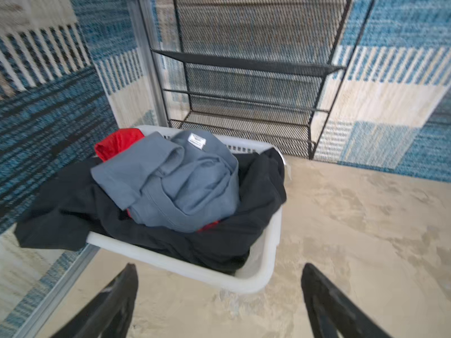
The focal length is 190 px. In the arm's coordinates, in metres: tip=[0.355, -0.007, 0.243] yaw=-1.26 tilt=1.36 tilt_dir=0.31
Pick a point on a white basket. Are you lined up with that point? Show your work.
White basket: at (182, 266)
Going straight down, the gripper lands: below the picture
Gap right in the picture ≈ -0.042 m
Gap up in the picture ≈ 0.059 m
Picture right, in the arm's axes = (cos(yaw), sin(yaw)) = (cos(-1.26), sin(-1.26)) = (0.306, -0.952)
Picture up, in the arm's axes = (-sin(yaw), cos(yaw)) = (0.952, 0.306)
Move = gap right × picture right + gap up × picture up = -0.042 × (0.306, -0.952) + 0.059 × (0.952, 0.306) = (0.043, 0.058) m
New position = tip + move = (0.355, -0.007) + (0.043, 0.058) = (0.398, 0.051) m
Distance to move = √(0.043² + 0.058²) = 0.072 m
Lined up (within 0.02 m)? 0.072 ≥ 0.02, so no
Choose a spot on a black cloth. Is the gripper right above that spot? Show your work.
Black cloth: at (76, 210)
Going straight down, the gripper lands: below the picture
Gap right in the picture ≈ -0.186 m
Gap up in the picture ≈ 0.118 m
Picture right, in the arm's axes = (cos(yaw), sin(yaw)) = (cos(-1.26), sin(-1.26)) = (0.306, -0.952)
Picture up, in the arm's axes = (-sin(yaw), cos(yaw)) = (0.952, 0.306)
Move = gap right × picture right + gap up × picture up = -0.186 × (0.306, -0.952) + 0.118 × (0.952, 0.306) = (0.055, 0.213) m
New position = tip + move = (0.355, -0.007) + (0.055, 0.213) = (0.410, 0.206) m
Distance to move = √(0.055² + 0.213²) = 0.220 m
Lined up (within 0.02 m)? 0.220 ≥ 0.02, so no
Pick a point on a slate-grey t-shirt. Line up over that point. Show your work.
Slate-grey t-shirt: at (175, 181)
Going straight down, the gripper lands: below the picture
Gap right in the picture ≈ -0.062 m
Gap up in the picture ≈ 0.159 m
Picture right, in the arm's axes = (cos(yaw), sin(yaw)) = (cos(-1.26), sin(-1.26)) = (0.306, -0.952)
Picture up, in the arm's axes = (-sin(yaw), cos(yaw)) = (0.952, 0.306)
Move = gap right × picture right + gap up × picture up = -0.062 × (0.306, -0.952) + 0.159 × (0.952, 0.306) = (0.132, 0.108) m
New position = tip + move = (0.355, -0.007) + (0.132, 0.108) = (0.487, 0.101) m
Distance to move = √(0.132² + 0.108²) = 0.171 m
Lined up already (within 0.02 m)? 0.171 ≥ 0.02, so no
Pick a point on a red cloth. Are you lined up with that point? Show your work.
Red cloth: at (117, 141)
Going straight down, the gripper lands: below the picture
Gap right in the picture ≈ -0.206 m
Gap up in the picture ≈ 0.289 m
Picture right, in the arm's axes = (cos(yaw), sin(yaw)) = (cos(-1.26), sin(-1.26)) = (0.306, -0.952)
Picture up, in the arm's axes = (-sin(yaw), cos(yaw)) = (0.952, 0.306)
Move = gap right × picture right + gap up × picture up = -0.206 × (0.306, -0.952) + 0.289 × (0.952, 0.306) = (0.212, 0.285) m
New position = tip + move = (0.355, -0.007) + (0.212, 0.285) = (0.567, 0.278) m
Distance to move = √(0.212² + 0.285²) = 0.355 m
Lined up (within 0.02 m)? 0.355 ≥ 0.02, so no
